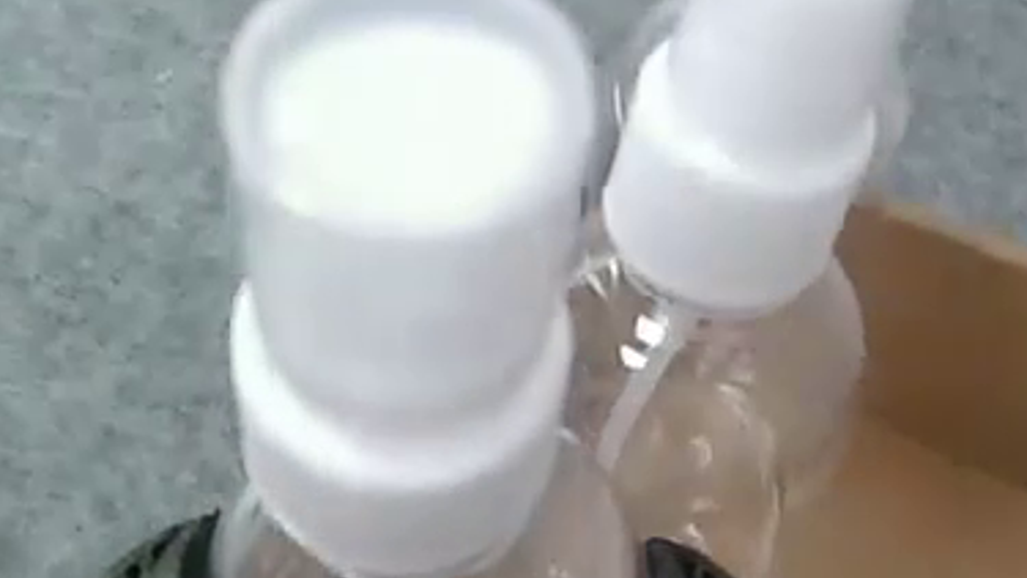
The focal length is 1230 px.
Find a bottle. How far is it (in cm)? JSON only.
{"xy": [718, 324], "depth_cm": 15.0}
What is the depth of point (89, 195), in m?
0.300
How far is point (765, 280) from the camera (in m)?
0.139
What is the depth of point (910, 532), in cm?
24.5
